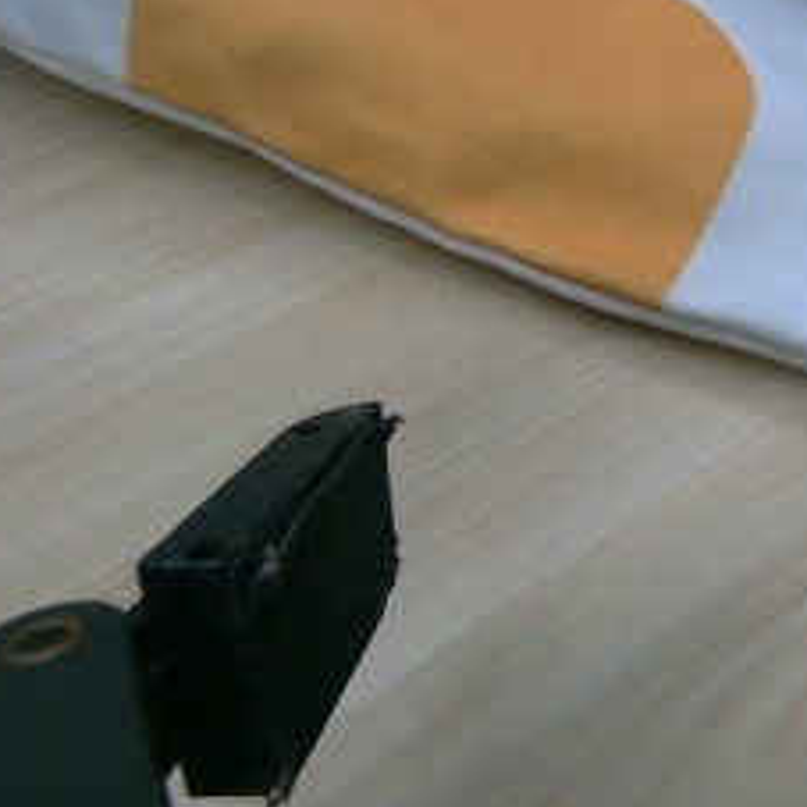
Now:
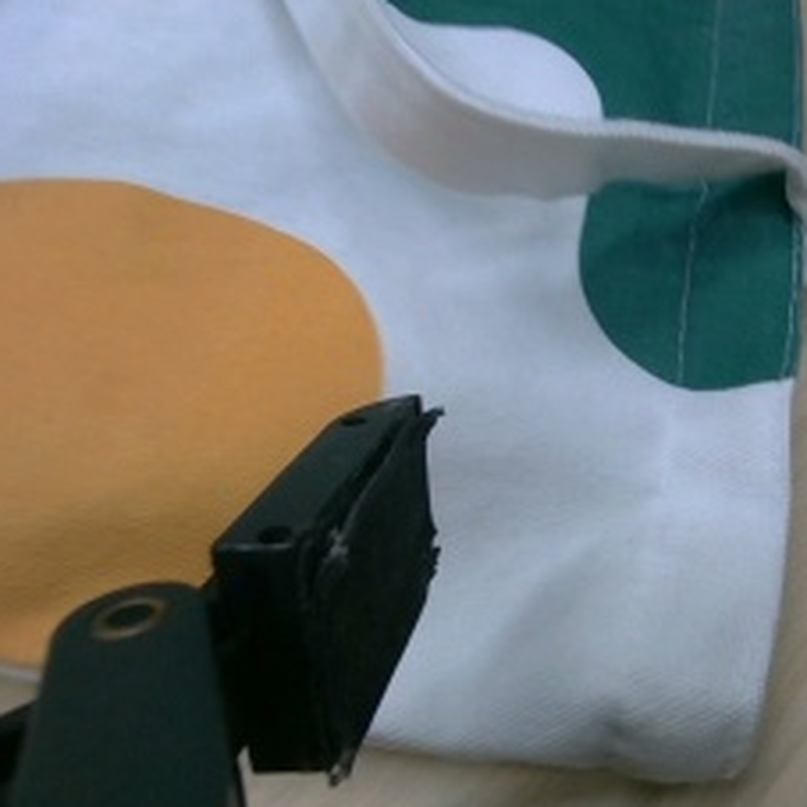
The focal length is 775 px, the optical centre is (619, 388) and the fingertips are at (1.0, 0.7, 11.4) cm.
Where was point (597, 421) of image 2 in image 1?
out of view
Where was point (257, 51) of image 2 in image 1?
out of view
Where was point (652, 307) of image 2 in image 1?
out of view
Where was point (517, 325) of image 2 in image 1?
out of view
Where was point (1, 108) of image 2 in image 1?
out of view
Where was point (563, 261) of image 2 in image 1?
out of view
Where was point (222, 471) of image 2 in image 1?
[638, 122]
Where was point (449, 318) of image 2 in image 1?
[795, 69]
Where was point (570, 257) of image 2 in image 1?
out of view
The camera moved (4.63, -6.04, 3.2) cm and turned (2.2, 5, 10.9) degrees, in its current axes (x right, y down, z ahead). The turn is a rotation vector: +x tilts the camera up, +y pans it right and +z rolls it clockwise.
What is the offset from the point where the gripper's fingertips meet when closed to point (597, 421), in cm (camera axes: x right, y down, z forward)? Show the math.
In image 1: out of view, so can't triangulate
Depth by eye ≈ 15.0 cm
Right of the camera = (x − centre x) × depth / focal length = (597 − 619) × 15.0 / 775 = -0.4 cm
Down from the camera = (y − centre y) × depth / focal length = (421 − 388) × 15.0 / 775 = 0.6 cm
Offset = (right, down, depth) − fingertips = (-0.4, 0.6, 15.0) − (1.0, 0.7, 11.4) = (-1.4, -0.1, 3.6) cm
Between the fingers? no
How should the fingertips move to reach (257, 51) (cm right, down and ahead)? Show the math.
In image 1: out of view, so can't triangulate
Depth by eye ≈ 19.3 cm
Right of the camera = (x − centre x) × depth / focal length = (257 − 619) × 19.3 / 775 = -9.0 cm
Down from the camera = (y − centre y) × depth / focal length = (51 − 388) × 19.3 / 775 = -8.4 cm
Offset = (right, down, depth) − fingertips = (-9.0, -8.4, 19.3) − (1.0, 0.7, 11.4) = (-10.0, -9.1, 7.9) cm
Between the fingers? no
